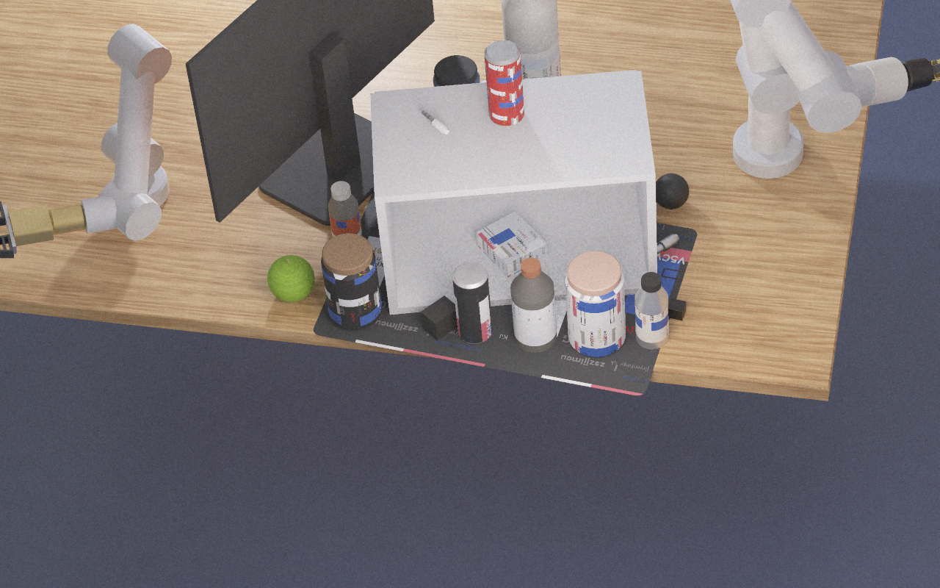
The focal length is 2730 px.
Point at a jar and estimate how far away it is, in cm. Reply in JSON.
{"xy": [351, 281], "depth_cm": 408.7}
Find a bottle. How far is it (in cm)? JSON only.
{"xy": [651, 312], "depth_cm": 405.1}
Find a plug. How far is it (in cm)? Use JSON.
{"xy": [436, 123], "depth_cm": 407.6}
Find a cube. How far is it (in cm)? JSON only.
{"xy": [677, 309], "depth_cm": 413.4}
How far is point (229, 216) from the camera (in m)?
4.354
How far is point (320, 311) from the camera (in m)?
4.208
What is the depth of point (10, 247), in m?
4.112
